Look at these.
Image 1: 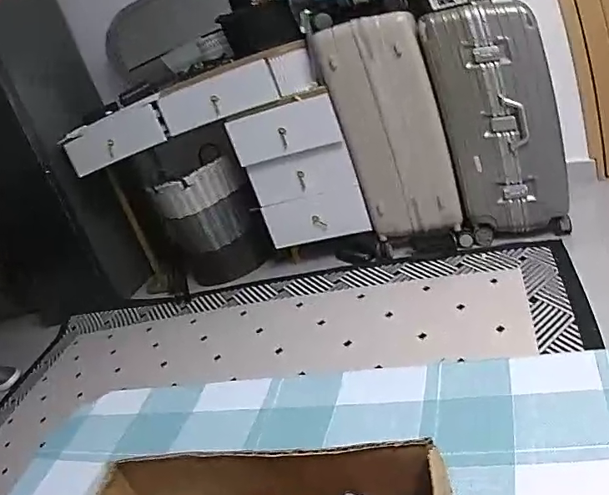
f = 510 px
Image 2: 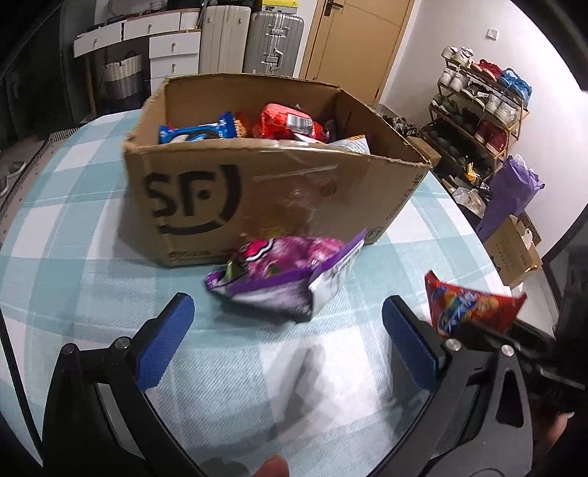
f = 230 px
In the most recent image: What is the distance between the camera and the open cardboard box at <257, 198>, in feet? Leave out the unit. 0.4
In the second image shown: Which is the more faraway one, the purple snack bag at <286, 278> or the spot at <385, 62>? spot at <385, 62>
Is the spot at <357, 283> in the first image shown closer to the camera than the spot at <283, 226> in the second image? no
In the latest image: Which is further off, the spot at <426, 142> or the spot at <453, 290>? spot at <426, 142>
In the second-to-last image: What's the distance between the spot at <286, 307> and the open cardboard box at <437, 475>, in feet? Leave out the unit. 4.4
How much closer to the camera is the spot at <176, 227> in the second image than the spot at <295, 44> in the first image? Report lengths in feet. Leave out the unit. 4.5
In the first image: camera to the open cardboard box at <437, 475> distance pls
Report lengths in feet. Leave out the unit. 0.7
